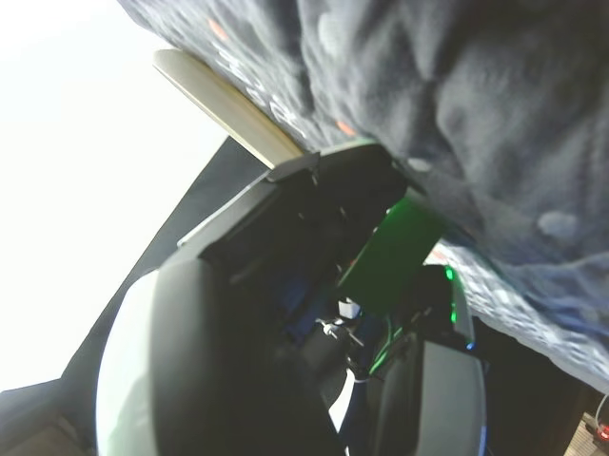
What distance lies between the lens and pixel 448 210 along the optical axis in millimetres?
116

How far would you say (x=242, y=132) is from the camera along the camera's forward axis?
229mm

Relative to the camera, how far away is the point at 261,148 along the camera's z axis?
234 millimetres
